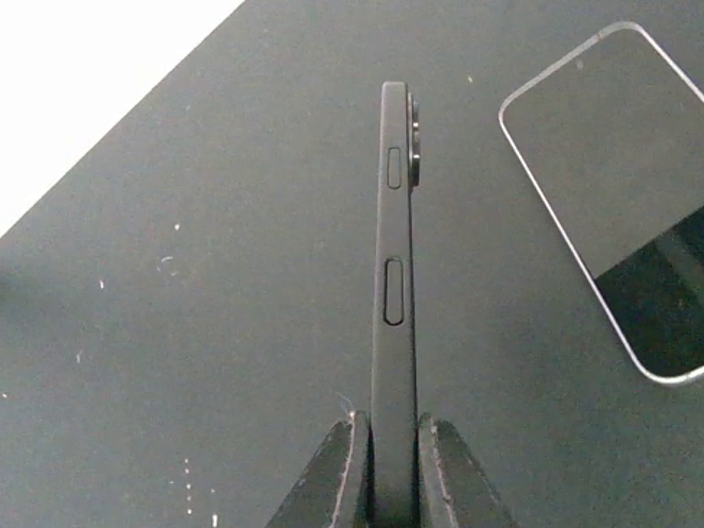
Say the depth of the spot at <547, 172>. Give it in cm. 23.7
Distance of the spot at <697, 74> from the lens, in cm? 21.9
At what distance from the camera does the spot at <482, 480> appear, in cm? 7.0
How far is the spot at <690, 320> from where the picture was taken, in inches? 7.3
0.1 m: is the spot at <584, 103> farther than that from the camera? Yep.
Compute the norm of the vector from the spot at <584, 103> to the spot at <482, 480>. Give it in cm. 21.0
